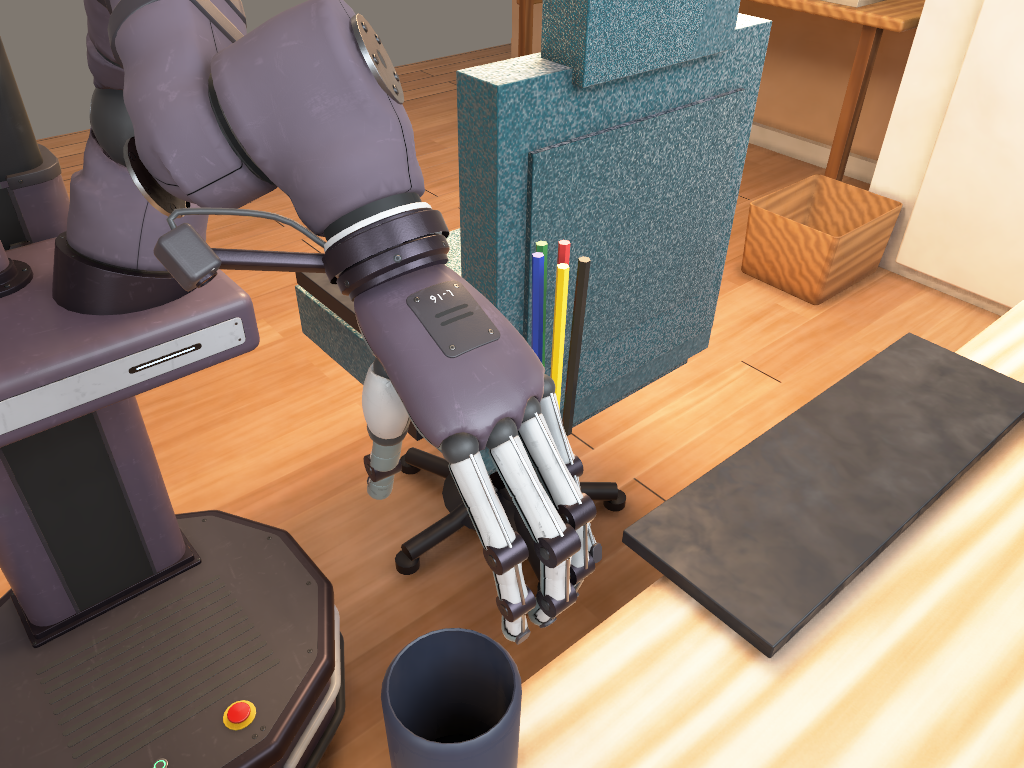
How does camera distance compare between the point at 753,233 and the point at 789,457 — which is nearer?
the point at 789,457

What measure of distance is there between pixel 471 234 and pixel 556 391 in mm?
451

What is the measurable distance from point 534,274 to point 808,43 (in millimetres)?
3464

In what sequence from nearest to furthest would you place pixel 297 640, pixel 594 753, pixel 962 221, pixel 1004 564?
pixel 594 753 < pixel 1004 564 < pixel 297 640 < pixel 962 221

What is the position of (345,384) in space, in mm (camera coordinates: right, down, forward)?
(-475, 1, 2290)

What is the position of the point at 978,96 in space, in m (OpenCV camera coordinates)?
(1.407, -0.867, 2.420)

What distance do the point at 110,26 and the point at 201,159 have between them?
0.104m

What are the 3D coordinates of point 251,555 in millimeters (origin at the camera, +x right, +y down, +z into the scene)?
(-471, 310, 1450)

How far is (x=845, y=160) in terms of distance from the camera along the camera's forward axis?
2.932 meters

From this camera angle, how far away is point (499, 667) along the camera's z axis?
1.803 ft

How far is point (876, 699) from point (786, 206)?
97.19 inches

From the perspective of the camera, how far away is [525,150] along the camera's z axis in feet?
3.284

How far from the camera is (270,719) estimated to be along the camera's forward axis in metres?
1.198

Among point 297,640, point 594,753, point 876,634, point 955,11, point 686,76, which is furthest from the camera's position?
point 955,11

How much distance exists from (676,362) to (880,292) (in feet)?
5.118

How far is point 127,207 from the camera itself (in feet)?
2.797

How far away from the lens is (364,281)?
38.7 centimetres

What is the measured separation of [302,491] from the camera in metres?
1.942

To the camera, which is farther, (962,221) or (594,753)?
(962,221)

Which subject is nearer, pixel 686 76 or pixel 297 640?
pixel 686 76

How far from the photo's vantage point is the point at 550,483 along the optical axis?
0.389m

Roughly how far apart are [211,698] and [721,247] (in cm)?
111.6

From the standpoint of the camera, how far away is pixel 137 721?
3.908ft
